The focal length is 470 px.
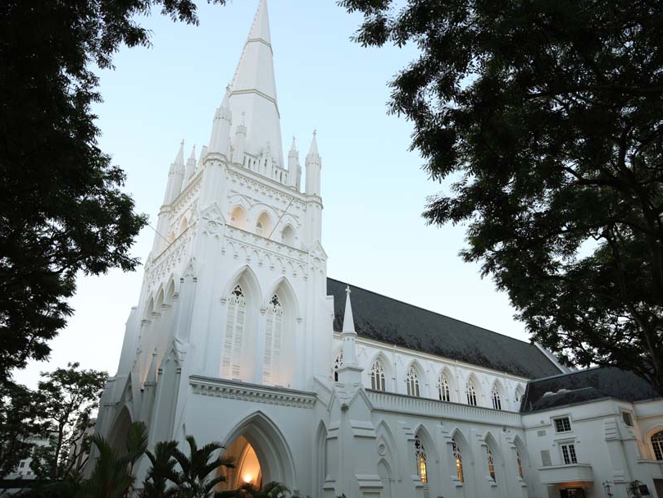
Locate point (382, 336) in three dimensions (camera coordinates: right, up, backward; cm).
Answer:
(325, -557, -2942)

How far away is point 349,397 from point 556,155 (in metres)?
14.9

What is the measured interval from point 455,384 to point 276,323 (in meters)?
15.5

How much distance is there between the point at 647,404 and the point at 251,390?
24.0 meters

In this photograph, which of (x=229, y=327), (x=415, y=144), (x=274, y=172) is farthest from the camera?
(x=274, y=172)

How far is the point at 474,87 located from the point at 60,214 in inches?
400

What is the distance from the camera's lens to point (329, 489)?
62.0 feet

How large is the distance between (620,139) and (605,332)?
394 inches

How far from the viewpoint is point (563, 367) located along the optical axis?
45001 mm

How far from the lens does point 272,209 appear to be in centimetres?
2570

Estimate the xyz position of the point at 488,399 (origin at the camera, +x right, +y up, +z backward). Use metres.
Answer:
(11.32, -10.84, -33.04)

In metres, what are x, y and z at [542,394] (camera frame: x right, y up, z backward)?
(16.15, -11.07, -34.67)

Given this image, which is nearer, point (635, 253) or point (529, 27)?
point (529, 27)

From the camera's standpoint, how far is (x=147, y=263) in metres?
26.2

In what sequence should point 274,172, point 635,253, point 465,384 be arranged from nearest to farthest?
point 635,253 < point 274,172 < point 465,384

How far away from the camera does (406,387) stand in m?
28.7

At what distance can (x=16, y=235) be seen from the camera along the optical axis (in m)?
13.0

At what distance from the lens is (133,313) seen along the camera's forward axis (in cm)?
2615

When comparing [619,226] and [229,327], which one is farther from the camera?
[229,327]

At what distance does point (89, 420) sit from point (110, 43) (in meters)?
28.8

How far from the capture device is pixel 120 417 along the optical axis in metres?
21.8

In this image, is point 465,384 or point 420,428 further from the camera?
point 465,384

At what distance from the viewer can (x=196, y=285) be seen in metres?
20.3
